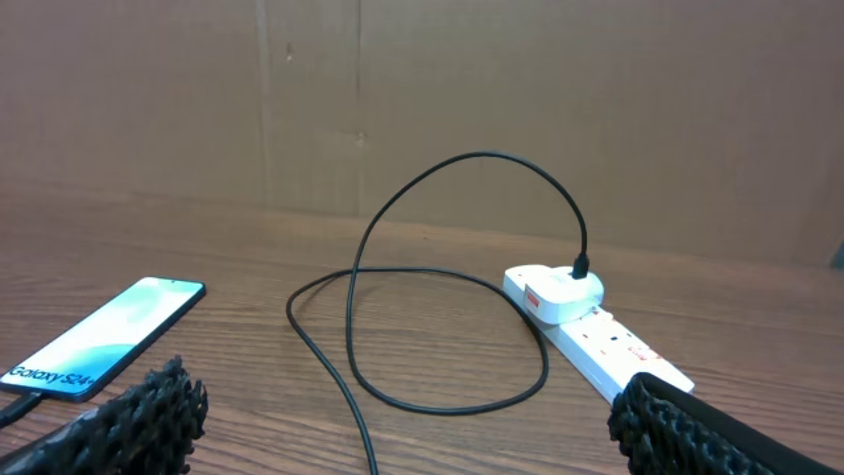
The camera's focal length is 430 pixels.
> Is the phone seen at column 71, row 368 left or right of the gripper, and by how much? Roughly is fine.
left by 11 in
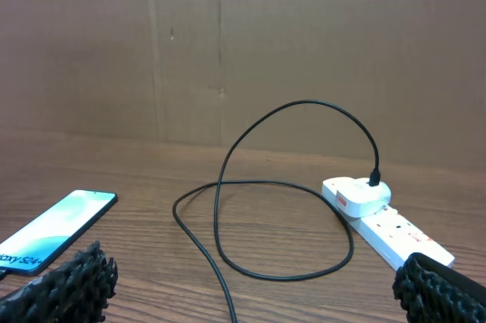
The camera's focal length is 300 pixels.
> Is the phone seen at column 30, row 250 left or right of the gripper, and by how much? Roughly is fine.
left by 11 in
